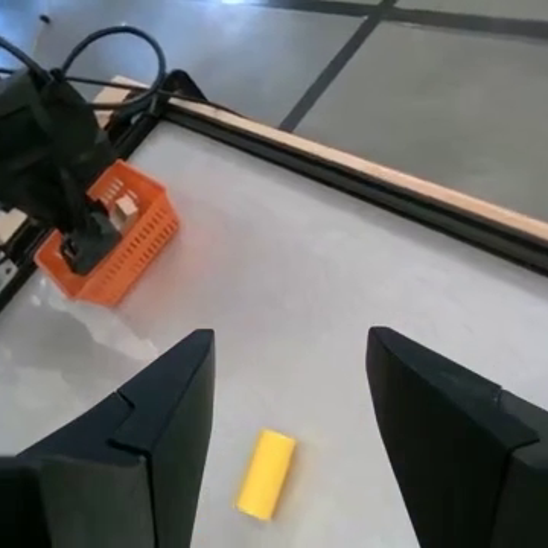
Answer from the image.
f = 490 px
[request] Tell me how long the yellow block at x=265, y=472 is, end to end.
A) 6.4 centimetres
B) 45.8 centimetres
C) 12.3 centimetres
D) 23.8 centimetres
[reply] A) 6.4 centimetres
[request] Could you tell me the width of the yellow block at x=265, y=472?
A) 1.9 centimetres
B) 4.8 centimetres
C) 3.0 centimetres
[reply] C) 3.0 centimetres
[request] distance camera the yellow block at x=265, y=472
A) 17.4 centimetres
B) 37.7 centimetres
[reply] B) 37.7 centimetres
